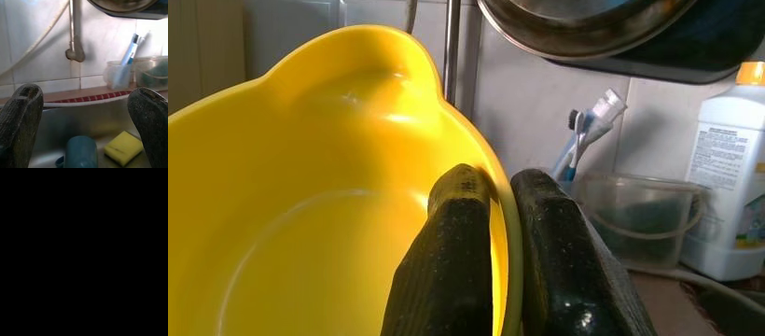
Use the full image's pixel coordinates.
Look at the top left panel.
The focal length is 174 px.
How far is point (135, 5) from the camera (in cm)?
45.5
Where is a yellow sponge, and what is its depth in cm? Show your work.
Position in the image: (123, 147)
Edge pixels: (114, 138), (132, 158)
Span in the image = √((132 - 114)² + (158 - 138)²) = 27 px
Physical span ≈ 6.8 cm
Distance from the camera = focal length · physical span / span in the image = 174 · 6.8 / 27 = 43.8 cm
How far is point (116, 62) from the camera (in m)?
0.524
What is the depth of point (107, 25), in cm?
50.3
